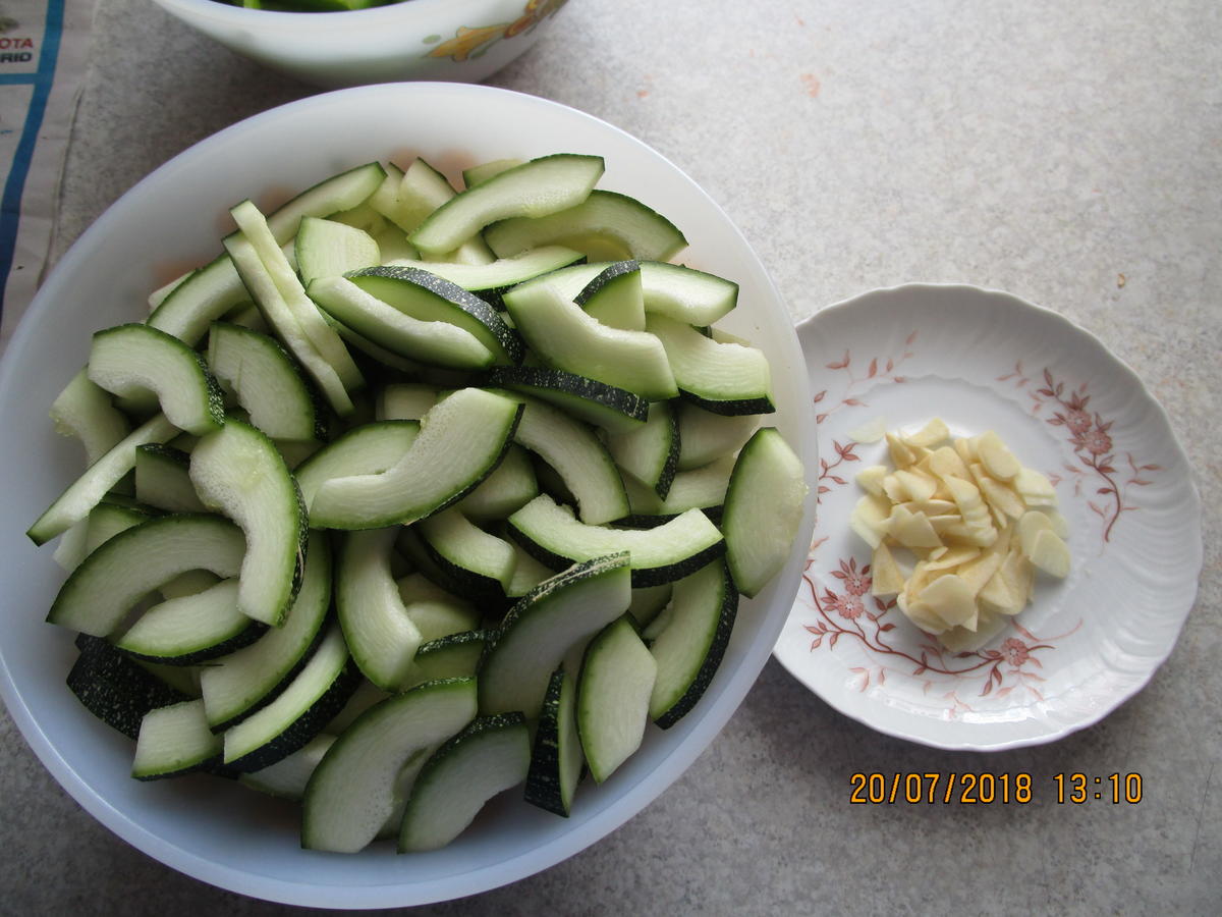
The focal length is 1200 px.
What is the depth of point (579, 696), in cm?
30.5
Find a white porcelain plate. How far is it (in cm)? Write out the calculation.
Position in the image: (1046, 435)
Edge pixels: (958, 288), (1032, 744)
Apparent size = sqrt((1032 - 958)**2 + (744 - 288)**2) = 462 px
True size ~ 15.4 cm
Depth = focal length * true size / apparent size = 1200 * 15.4 / 462 = 40.0 cm
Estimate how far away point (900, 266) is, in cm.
42.0
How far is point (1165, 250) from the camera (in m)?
0.428
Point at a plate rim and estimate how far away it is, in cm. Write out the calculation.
Position in the image: (1193, 534)
Edge pixels: (1010, 747), (1029, 300)
Apparent size = sqrt((1029 - 1010)**2 + (747 - 300)**2) = 447 px
True size ~ 14.6 cm
Depth = focal length * true size / apparent size = 1200 * 14.6 / 447 = 39.2 cm
